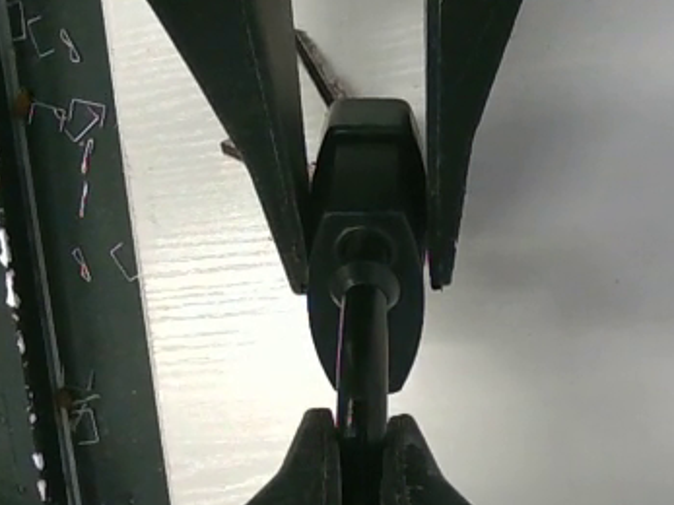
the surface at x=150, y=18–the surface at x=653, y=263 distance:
176 millimeters
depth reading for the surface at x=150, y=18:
255 millimeters
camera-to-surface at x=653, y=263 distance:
228 millimeters
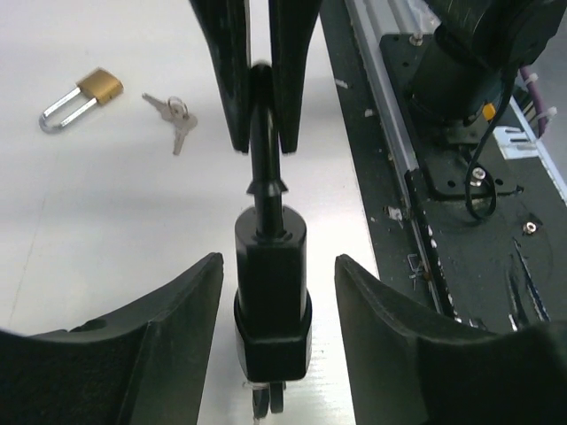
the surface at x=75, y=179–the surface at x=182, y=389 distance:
229 millimeters
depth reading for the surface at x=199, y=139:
289 millimeters
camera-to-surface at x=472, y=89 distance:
263 millimeters
